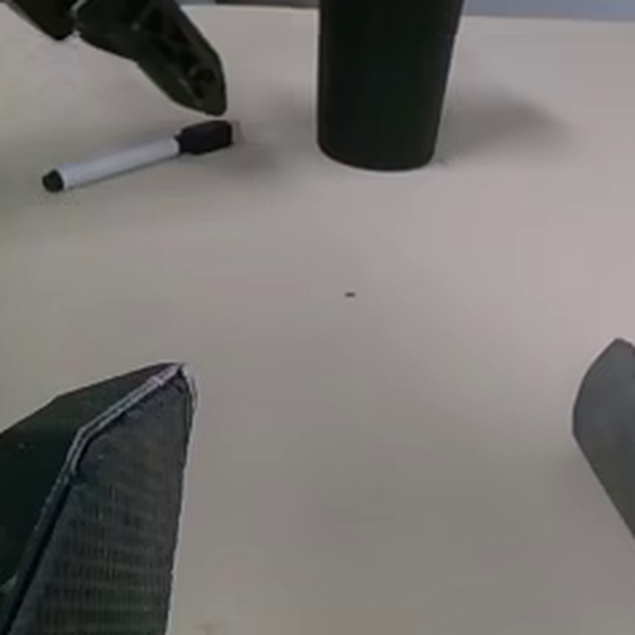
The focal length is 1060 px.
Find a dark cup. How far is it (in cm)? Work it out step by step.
Position in the image: (404, 60)
Edge pixels: (321, 33), (454, 33)
Span in the image = 454 - 321 = 133 px
Actual span ≈ 6.2 cm
Distance from the camera = focal length * actual span / span in the image = 1060 * 6.2 / 133 = 49.4 cm
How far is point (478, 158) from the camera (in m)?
0.536
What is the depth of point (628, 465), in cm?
28.9
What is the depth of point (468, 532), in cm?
28.6
